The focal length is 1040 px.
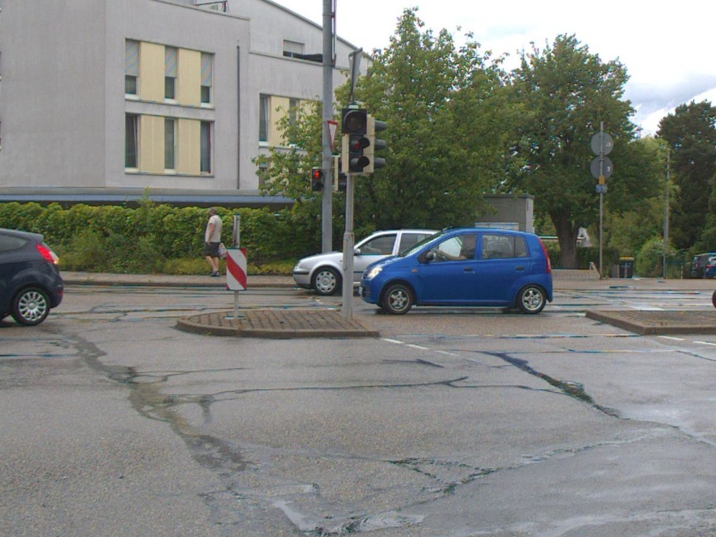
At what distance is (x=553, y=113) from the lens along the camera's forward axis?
159 feet

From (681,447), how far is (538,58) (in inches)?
1827

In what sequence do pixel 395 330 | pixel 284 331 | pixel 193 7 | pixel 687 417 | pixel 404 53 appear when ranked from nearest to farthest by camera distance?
pixel 687 417, pixel 284 331, pixel 395 330, pixel 404 53, pixel 193 7

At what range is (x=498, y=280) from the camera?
18072mm

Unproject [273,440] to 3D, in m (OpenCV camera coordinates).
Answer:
(-0.63, 1.22, 7.86)

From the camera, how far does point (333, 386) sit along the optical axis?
34.1ft

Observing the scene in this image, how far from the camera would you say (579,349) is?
1328 cm

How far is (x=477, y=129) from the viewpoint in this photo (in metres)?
27.7

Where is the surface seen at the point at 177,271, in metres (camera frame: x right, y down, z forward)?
(-5.10, 0.07, 29.71)

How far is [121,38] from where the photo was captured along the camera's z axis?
40756mm

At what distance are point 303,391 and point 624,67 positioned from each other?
44844mm

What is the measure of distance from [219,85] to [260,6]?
23.2ft

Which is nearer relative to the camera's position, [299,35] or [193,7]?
[193,7]

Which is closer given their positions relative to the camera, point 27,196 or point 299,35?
point 27,196

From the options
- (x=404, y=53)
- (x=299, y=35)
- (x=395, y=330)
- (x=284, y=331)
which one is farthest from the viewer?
(x=299, y=35)

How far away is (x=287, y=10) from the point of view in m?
51.6

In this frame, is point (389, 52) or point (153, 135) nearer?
point (389, 52)

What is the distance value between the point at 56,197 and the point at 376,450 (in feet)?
117

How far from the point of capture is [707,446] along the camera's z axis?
25.4 ft

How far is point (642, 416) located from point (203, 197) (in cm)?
2843

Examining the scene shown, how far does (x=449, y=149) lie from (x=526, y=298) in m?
9.58

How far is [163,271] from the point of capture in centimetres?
3016

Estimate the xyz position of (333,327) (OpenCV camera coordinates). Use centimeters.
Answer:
(-36, 81, 1518)
